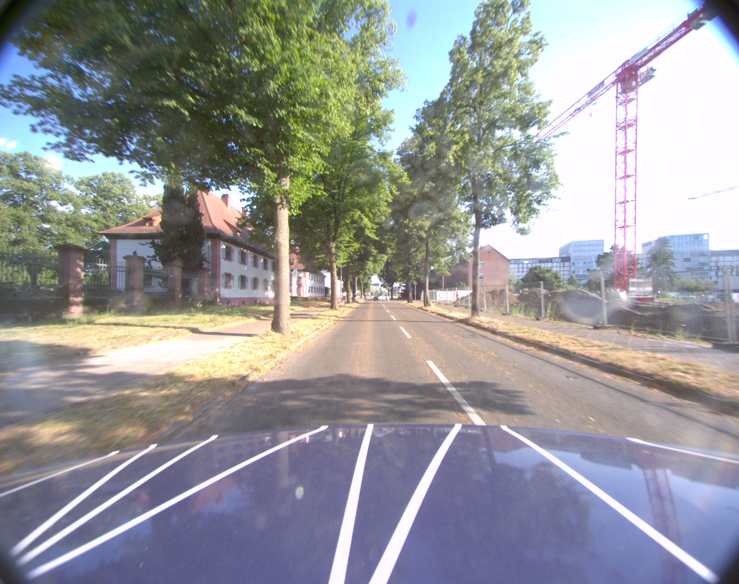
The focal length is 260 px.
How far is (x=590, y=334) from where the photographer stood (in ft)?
31.8

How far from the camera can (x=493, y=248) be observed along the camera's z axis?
59.7 metres

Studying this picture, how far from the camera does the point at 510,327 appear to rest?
1182cm

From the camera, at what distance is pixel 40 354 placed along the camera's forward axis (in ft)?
19.6

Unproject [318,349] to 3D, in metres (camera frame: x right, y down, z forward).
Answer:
(-1.59, 1.64, 7.85)

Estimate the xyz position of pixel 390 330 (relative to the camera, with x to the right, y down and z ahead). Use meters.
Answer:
(0.89, 1.63, 12.03)

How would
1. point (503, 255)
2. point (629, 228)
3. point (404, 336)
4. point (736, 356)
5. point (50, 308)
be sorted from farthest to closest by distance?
point (503, 255)
point (629, 228)
point (50, 308)
point (404, 336)
point (736, 356)

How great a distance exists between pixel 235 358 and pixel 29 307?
42.7 ft

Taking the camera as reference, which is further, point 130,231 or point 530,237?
point 130,231

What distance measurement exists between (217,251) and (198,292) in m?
4.67

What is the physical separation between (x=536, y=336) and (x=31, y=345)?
49.9 feet

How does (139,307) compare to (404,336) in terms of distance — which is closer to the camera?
(404,336)

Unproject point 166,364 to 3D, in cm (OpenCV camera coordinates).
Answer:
(-459, 155, 584)

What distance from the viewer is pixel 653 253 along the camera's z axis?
76.8 m

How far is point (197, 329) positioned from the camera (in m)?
10.1

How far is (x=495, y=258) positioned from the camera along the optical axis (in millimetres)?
59847

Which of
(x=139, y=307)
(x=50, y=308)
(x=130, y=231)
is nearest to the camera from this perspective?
(x=50, y=308)

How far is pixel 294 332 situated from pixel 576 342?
9895 millimetres

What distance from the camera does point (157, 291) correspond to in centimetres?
2558

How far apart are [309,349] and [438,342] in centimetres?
439

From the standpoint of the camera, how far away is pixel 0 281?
426 inches

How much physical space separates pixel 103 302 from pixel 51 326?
4.73 metres
